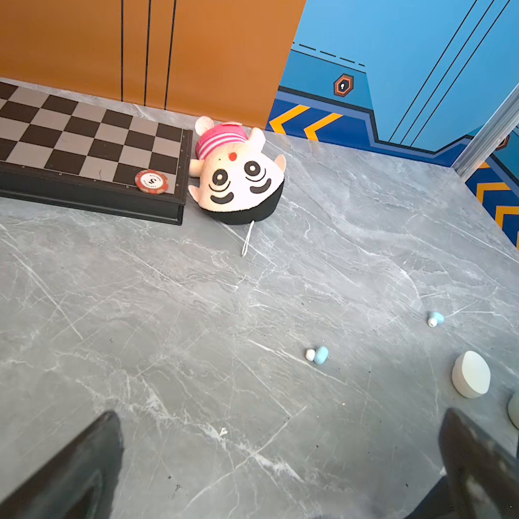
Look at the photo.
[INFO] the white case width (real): 53mm
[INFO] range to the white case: 422mm
